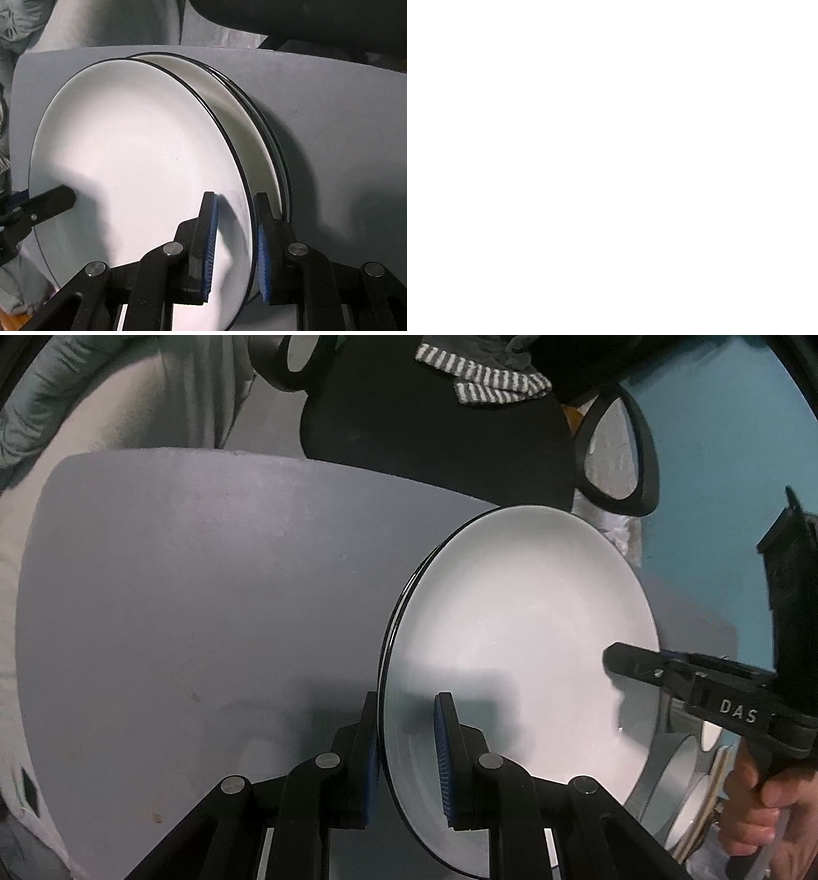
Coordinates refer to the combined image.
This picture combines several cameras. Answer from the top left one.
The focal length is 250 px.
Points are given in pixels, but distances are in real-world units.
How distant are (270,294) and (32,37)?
1.062 meters

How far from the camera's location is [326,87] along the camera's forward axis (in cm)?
12.3

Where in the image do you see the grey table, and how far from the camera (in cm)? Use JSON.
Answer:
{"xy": [387, 158], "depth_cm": 11.3}

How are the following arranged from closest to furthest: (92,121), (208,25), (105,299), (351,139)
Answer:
1. (105,299)
2. (351,139)
3. (92,121)
4. (208,25)

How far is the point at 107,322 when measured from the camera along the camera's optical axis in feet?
0.194

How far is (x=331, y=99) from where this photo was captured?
124mm

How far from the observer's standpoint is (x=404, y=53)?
0.880 feet

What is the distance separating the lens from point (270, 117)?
142mm

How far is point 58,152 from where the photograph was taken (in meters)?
0.162

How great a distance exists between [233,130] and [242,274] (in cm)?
7.0

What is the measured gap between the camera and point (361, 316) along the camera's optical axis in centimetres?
5.2

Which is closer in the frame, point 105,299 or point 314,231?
point 105,299

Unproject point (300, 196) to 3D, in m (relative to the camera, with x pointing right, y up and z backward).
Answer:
(0.057, -0.019, -0.142)

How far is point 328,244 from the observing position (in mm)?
138

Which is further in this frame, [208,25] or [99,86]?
[208,25]

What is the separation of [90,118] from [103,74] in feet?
0.110

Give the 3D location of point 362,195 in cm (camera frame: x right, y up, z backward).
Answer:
(8.9, -2.0, -12.4)

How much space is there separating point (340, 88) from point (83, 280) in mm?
146
